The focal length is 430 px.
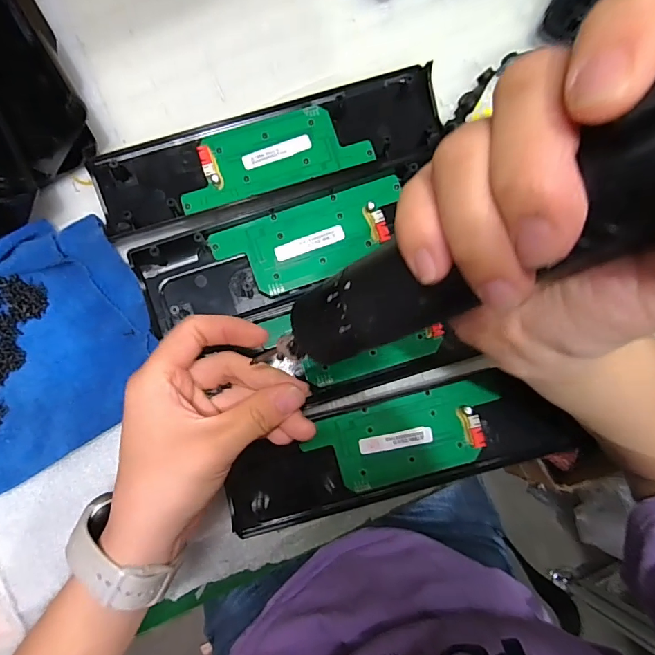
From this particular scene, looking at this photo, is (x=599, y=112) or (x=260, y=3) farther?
(x=260, y=3)

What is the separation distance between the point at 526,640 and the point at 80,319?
1.155ft

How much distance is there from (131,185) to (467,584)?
43.2 centimetres

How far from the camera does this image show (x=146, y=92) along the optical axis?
1.075ft

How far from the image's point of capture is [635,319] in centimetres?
12.9

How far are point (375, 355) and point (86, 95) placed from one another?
0.930ft

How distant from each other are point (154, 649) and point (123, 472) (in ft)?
3.397

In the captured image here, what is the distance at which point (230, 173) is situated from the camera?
310mm

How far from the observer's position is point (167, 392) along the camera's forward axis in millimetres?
210

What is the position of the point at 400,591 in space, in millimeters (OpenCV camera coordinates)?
(64, 232, 368)

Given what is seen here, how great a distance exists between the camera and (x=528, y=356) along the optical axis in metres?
0.169

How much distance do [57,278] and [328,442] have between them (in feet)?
0.711

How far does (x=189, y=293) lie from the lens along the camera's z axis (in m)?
0.300

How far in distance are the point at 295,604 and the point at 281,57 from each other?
46.2 cm

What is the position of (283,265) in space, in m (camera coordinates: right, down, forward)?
(-0.031, -0.042, 0.303)

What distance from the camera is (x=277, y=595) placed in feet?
1.375

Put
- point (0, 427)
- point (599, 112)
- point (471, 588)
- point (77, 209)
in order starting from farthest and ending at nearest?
point (471, 588), point (77, 209), point (0, 427), point (599, 112)

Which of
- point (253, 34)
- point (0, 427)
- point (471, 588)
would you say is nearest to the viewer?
point (0, 427)

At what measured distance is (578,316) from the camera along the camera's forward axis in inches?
5.50

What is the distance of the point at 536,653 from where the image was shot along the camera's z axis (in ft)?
0.826

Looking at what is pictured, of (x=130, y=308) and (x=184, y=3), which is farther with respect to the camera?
(x=184, y=3)

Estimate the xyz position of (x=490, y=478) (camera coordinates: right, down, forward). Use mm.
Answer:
(420, 398, 1144)

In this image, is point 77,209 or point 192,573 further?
point 77,209
